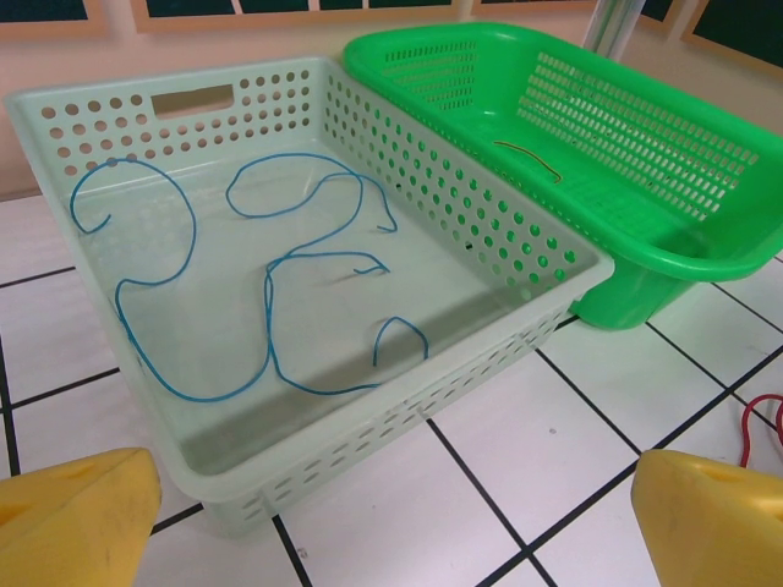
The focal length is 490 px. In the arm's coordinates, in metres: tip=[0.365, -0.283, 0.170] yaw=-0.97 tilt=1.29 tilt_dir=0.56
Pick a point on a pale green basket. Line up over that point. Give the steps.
Pale green basket: at (404, 391)
Going straight down, the gripper lands: below the image
Error right in the image ≈ 0.015 m
Error up in the image ≈ 0.075 m
Image right, in the arm's axes = (cos(yaw), sin(yaw)) = (cos(-0.97), sin(-0.97)) = (0.565, -0.825)
Image up, in the arm's axes = (-sin(yaw), cos(yaw)) = (0.825, 0.565)
Move = error right × image right + error up × image up = 0.015 × (0.565, -0.825) + 0.075 × (0.825, 0.565) = (0.070, 0.030) m
New position = tip + move = (0.365, -0.283) + (0.070, 0.030) = (0.435, -0.253) m
Distance to move = √(0.070² + 0.030²) = 0.076 m
Lined up before moving (within 0.02 m)? 0.076 ≥ 0.02, so no
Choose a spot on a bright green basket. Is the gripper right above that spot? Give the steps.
Bright green basket: at (661, 262)
Going straight down, the gripper lands: below the image
Error right in the image ≈ 0.154 m
Error up in the image ≈ 0.160 m
Image right, in the arm's axes = (cos(yaw), sin(yaw)) = (cos(-0.97), sin(-0.97)) = (0.565, -0.825)
Image up, in the arm's axes = (-sin(yaw), cos(yaw)) = (0.825, 0.565)
Move = error right × image right + error up × image up = 0.154 × (0.565, -0.825) + 0.160 × (0.825, 0.565) = (0.219, -0.037) m
New position = tip + move = (0.365, -0.283) + (0.219, -0.037) = (0.584, -0.320) m
Distance to move = √(0.219² + (-0.037)²) = 0.222 m
Lined up (within 0.02 m)? 0.222 ≥ 0.02, so no
